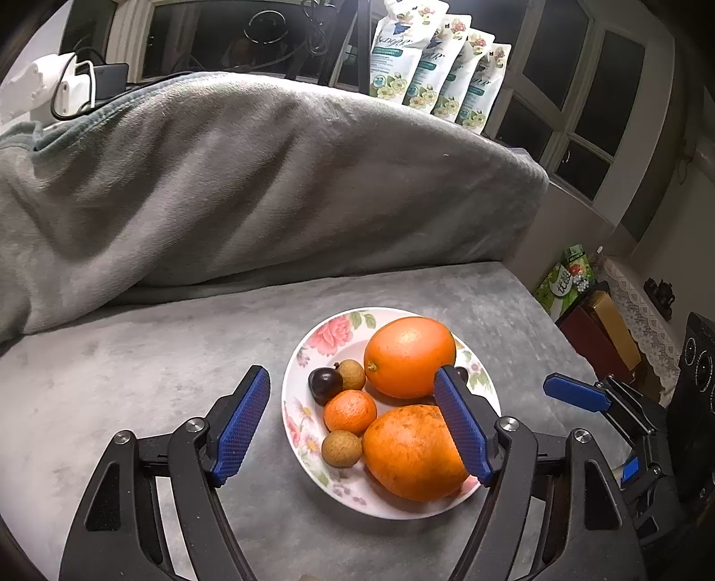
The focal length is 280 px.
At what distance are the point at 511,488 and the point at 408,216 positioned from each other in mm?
286

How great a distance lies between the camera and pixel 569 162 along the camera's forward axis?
129.1cm

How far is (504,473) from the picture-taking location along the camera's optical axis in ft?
0.17

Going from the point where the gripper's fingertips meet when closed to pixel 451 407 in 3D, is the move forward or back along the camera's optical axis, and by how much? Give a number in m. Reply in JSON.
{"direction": "back", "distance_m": 0.034}

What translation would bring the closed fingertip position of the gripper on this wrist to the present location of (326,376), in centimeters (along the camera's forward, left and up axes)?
(5.0, 1.7, -1.9)

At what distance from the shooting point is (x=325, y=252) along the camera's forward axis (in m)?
0.29

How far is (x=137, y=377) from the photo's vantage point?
6.58 inches

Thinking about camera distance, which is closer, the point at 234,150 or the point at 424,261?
the point at 234,150

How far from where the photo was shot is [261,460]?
0.525ft

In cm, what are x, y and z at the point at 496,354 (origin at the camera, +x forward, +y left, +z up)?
(28.8, -17.0, -6.7)

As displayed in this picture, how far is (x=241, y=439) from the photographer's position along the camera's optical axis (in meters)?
0.08

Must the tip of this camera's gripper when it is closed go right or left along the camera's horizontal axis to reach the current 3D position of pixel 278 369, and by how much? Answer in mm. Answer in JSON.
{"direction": "left", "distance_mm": 60}

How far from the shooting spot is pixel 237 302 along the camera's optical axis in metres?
0.25

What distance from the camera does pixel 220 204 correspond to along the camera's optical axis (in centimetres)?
18.9

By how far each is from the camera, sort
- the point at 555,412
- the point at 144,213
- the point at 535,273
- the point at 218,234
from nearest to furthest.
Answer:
the point at 144,213 → the point at 218,234 → the point at 555,412 → the point at 535,273

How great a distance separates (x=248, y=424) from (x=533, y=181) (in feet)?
1.54

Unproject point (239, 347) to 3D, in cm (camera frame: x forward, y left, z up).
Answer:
(21.8, 9.6, -4.3)

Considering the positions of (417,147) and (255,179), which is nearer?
(255,179)

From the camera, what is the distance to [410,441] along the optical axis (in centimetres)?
13.4

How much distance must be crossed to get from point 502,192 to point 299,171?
0.29m

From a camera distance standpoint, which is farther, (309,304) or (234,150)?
(309,304)

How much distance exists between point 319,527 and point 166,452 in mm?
131

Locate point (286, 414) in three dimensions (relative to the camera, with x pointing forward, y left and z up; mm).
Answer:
(161, 42, -75)

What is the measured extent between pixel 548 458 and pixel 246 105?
25.7 cm

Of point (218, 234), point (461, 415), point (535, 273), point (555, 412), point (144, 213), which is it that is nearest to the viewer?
point (461, 415)

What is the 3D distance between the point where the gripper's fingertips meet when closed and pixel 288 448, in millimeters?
96
